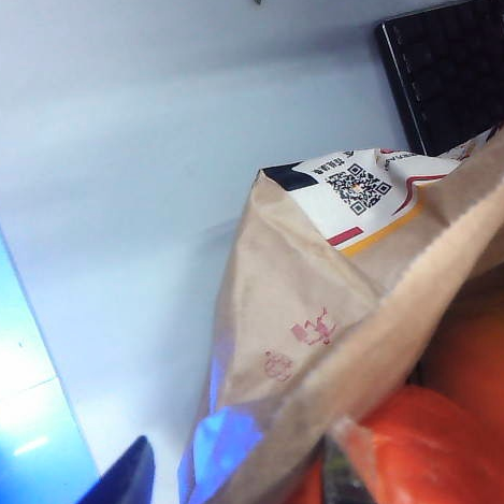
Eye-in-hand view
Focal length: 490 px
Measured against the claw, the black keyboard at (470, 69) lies right.
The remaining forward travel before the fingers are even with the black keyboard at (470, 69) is 37.2 centimetres.
